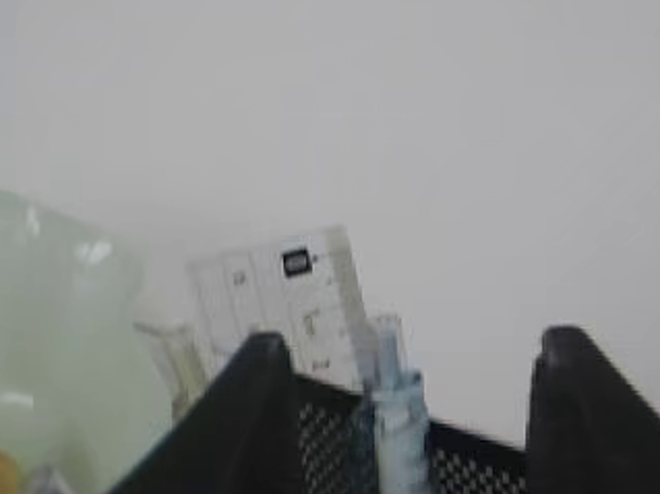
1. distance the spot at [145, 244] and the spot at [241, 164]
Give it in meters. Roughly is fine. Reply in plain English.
The spot at [241, 164] lies at a distance from the spot at [145, 244] of about 0.06m.
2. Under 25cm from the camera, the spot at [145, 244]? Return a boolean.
False
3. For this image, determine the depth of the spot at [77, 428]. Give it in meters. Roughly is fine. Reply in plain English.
Seen from the camera, the spot at [77, 428] lies at a depth of 0.32m.
